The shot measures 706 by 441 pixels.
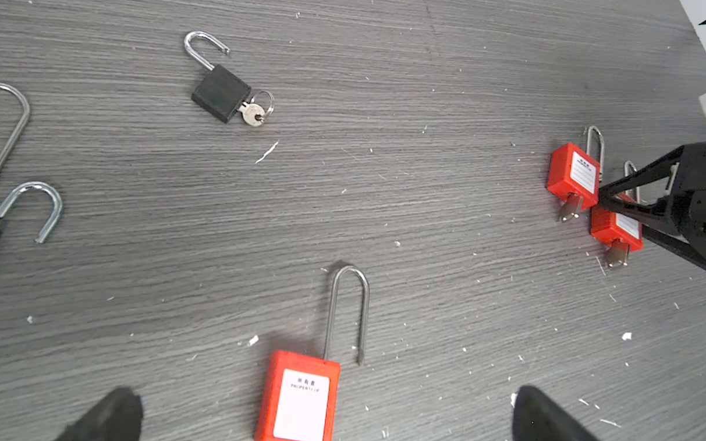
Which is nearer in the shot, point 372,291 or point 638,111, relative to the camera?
point 372,291

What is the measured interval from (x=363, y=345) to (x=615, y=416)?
220 mm

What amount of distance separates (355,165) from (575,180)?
0.206m

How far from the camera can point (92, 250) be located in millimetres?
211

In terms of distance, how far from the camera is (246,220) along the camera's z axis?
252 mm

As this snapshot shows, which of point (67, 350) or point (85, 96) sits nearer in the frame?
point (67, 350)

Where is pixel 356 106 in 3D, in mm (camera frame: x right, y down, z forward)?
(2, -88, 315)

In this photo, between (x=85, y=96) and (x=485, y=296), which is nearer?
(x=85, y=96)

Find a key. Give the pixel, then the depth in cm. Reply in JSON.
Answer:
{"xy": [616, 256], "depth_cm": 38.1}

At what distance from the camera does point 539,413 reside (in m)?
0.091

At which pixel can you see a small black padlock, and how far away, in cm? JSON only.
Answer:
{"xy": [220, 95], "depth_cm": 25.4}

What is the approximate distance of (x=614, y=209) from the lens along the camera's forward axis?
1.204 ft

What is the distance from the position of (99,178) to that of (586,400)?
14.89 inches

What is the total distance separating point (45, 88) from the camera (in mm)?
220

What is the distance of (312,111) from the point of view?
0.971 feet

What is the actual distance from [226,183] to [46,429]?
15.1cm

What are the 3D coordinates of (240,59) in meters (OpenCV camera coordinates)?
(-0.086, -0.115, 0.282)

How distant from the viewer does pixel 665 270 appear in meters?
0.414

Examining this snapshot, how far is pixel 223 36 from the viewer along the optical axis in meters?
0.281
